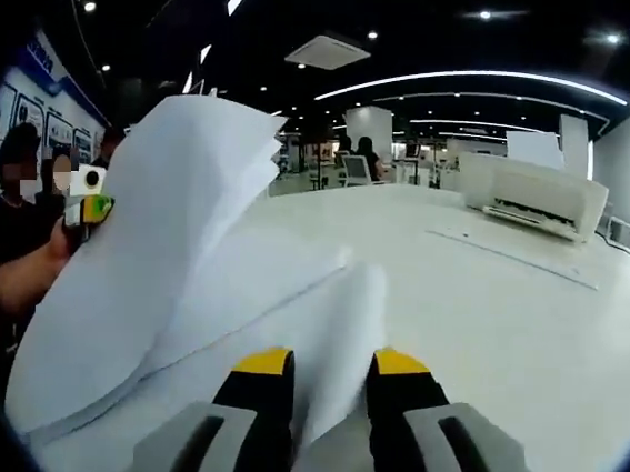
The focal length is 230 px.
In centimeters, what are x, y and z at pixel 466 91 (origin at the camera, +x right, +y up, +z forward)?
(322.1, 324.6, 360.4)

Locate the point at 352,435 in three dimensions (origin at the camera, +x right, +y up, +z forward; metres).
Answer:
(0.015, -0.086, 0.073)

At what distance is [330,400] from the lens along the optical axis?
90 millimetres

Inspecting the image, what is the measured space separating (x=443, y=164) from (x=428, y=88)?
1886 millimetres

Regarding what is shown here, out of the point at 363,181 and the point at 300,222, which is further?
the point at 363,181

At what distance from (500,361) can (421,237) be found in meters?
0.236

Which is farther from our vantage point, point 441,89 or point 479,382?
point 441,89

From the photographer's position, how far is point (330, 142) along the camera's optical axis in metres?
4.735

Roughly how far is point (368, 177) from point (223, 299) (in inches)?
110.97

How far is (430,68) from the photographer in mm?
2920

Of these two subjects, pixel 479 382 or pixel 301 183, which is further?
pixel 301 183

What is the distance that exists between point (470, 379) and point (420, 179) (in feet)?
13.850

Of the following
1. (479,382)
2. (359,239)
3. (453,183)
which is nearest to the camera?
(479,382)

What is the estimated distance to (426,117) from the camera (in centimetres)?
459.9

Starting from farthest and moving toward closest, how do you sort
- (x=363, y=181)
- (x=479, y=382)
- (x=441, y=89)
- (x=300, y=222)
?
(x=441, y=89) > (x=363, y=181) > (x=300, y=222) > (x=479, y=382)

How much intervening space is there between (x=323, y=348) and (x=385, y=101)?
586.1 centimetres

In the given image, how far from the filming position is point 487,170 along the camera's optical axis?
0.448 meters

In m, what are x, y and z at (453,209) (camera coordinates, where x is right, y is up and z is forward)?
(0.339, 0.069, 0.500)

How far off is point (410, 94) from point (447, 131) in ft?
4.093

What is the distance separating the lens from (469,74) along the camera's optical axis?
272.3cm

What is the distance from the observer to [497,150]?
166.02 inches

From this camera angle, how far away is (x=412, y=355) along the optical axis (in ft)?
0.380

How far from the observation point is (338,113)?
4.956 metres
